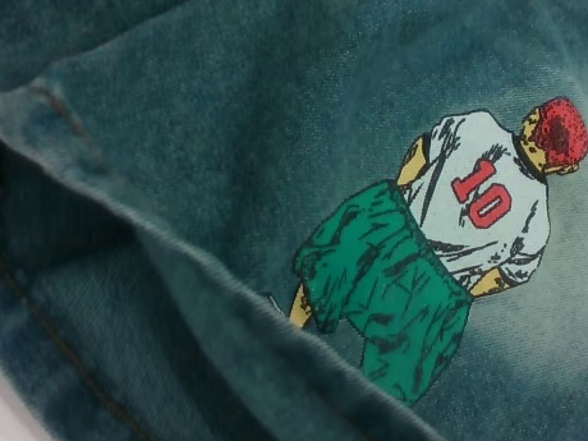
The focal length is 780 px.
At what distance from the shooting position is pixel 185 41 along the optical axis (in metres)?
0.21

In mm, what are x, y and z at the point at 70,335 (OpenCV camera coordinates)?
(-51, 26, 182)

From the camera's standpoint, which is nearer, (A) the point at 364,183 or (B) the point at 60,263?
(B) the point at 60,263

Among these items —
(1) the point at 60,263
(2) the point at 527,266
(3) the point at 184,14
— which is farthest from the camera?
(2) the point at 527,266

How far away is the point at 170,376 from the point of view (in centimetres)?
18.7

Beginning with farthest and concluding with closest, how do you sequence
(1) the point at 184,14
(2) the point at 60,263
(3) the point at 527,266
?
(3) the point at 527,266, (1) the point at 184,14, (2) the point at 60,263

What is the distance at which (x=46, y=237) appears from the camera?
184mm

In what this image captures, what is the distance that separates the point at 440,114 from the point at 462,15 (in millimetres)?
39

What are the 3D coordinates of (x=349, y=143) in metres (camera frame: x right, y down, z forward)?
(0.016, -0.023, 0.230)

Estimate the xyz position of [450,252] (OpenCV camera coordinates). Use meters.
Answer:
(0.049, 0.010, 0.243)

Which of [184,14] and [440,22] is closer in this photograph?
[184,14]

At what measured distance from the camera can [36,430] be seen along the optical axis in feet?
0.58

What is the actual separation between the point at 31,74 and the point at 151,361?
7.7 cm

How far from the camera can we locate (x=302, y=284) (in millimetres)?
212

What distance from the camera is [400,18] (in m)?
0.25

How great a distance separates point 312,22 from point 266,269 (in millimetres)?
79

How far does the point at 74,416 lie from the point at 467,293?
0.12 m

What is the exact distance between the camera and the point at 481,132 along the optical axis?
0.864 ft

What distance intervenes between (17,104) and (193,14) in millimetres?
57

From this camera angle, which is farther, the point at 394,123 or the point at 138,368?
the point at 394,123

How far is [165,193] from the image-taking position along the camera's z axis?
7.90 inches

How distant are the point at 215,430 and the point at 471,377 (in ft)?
0.28

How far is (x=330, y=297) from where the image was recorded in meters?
0.22
